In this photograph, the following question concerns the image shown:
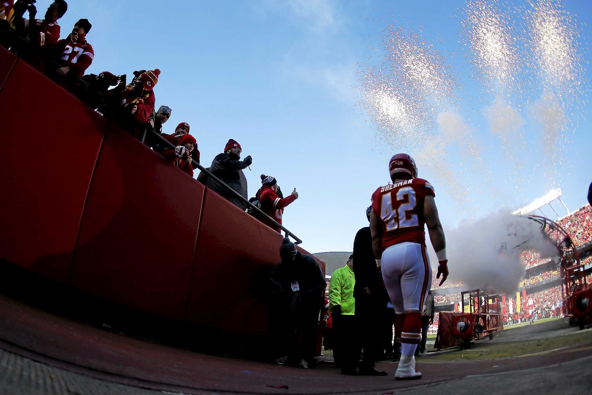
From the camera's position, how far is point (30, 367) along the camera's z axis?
1410 mm

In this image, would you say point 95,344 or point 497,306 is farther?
point 497,306

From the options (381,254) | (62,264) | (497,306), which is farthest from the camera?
(497,306)

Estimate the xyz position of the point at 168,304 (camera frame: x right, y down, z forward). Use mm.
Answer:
(-1247, 1040, 3939)

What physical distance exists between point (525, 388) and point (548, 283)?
39.7 metres

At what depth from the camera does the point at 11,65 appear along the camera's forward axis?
9.65 feet

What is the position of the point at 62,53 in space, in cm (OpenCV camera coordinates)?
(-207, -128, 359)

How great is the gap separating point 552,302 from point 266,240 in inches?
1368

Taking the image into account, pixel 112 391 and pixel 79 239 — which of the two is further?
pixel 79 239

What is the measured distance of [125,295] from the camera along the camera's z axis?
3.52m

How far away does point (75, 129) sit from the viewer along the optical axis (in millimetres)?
3293

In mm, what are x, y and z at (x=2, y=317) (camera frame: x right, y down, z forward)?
(-1499, 610, 2061)

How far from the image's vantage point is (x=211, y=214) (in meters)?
4.71

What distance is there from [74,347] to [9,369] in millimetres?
802

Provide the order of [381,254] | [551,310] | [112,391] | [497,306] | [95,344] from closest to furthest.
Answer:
[112,391]
[95,344]
[381,254]
[497,306]
[551,310]

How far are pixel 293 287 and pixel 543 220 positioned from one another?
19.8 meters

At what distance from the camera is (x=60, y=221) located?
10.1 ft

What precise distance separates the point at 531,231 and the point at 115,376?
2479cm

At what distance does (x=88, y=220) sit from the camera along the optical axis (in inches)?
130

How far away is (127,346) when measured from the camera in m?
2.83

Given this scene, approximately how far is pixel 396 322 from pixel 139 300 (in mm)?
2344

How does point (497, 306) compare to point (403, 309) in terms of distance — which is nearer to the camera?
point (403, 309)

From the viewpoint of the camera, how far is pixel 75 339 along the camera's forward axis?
91.0 inches
